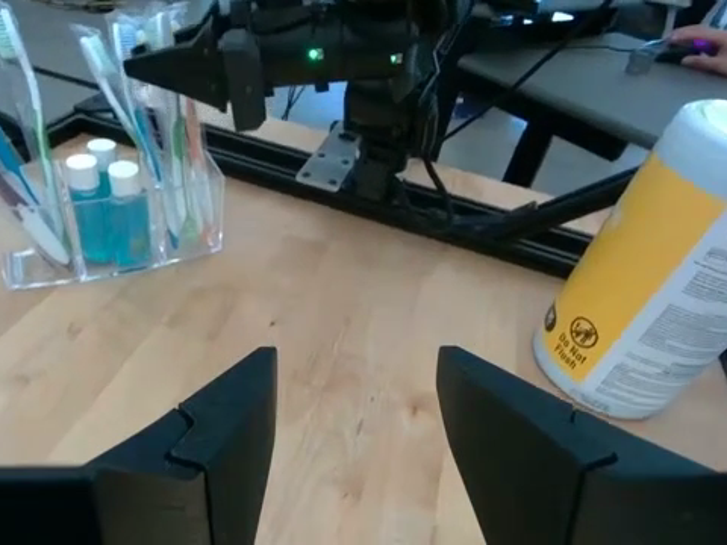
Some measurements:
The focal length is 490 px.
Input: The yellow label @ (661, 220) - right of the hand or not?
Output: yes
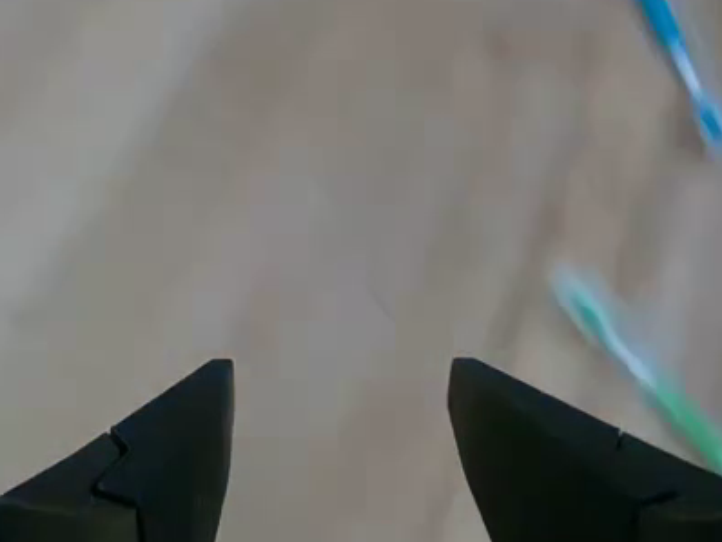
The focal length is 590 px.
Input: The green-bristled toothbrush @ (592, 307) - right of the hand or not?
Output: yes
